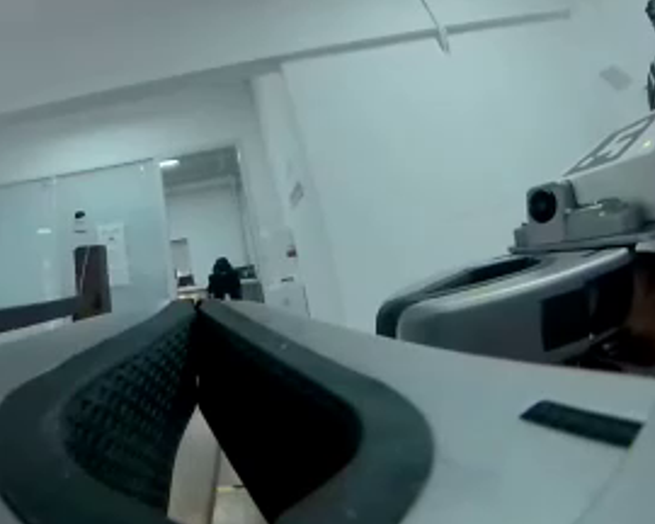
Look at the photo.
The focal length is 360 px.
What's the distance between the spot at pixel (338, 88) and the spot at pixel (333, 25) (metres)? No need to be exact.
0.5
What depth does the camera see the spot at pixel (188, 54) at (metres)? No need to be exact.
2.1
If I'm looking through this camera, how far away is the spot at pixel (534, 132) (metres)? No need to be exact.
2.8
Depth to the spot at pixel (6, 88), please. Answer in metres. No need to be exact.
1.8
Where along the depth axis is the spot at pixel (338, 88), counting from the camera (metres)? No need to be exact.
2.4
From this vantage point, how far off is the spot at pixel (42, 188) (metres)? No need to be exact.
3.7
